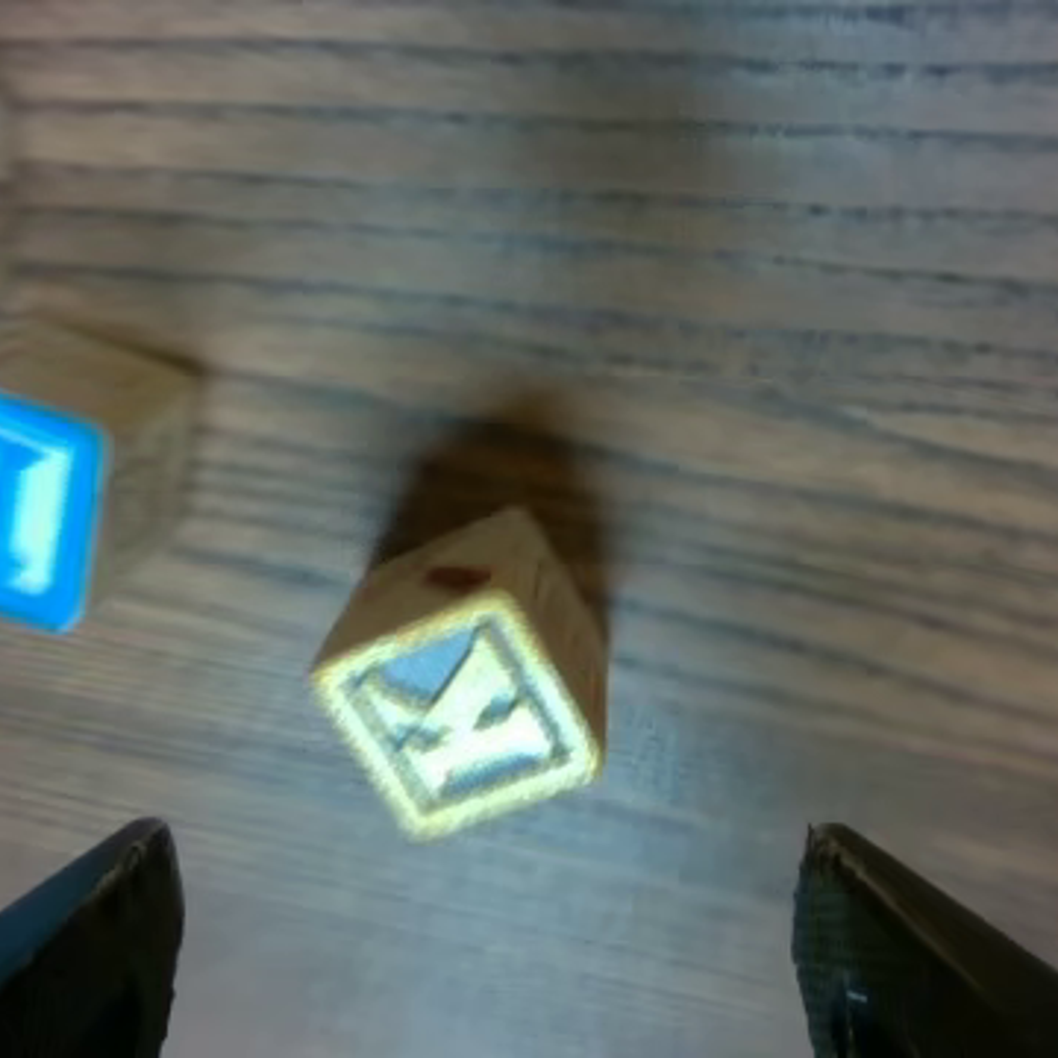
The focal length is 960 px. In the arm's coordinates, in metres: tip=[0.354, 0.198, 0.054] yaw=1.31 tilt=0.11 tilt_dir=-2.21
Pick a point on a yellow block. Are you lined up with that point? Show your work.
Yellow block: pixel (465, 692)
Going straight down, the gripper lands at: (506, 718)
Error right in the image: about -0.005 m
Error up in the image: about 0.004 m
Image right, in the arm's axes = (cos(yaw), sin(yaw)) = (cos(1.31), sin(1.31)) = (0.258, 0.966)
Image up, in the arm's axes = (-sin(yaw), cos(yaw)) = (-0.966, 0.258)
Move = error right * image right + error up * image up = -0.005 * (0.258, 0.966) + 0.004 * (-0.966, 0.258) = (-0.005, -0.004) m
Target = tip + move = (0.354, 0.198) + (-0.005, -0.004) = (0.349, 0.194) m
Length of the move = sqrt((-0.005)^2 + (-0.004)^2) = 0.006 m
Lined up (within 0.02 m)? 0.006 < 0.02, so yes
